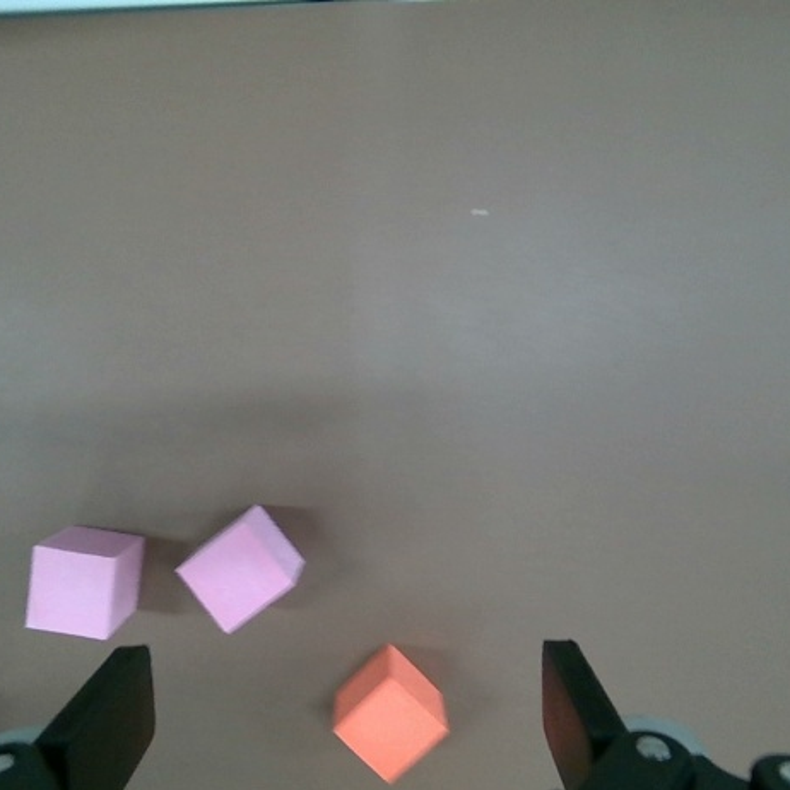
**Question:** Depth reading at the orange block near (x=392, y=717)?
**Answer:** 49 cm.

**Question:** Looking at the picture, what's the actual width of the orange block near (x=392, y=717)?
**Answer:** 8 cm.

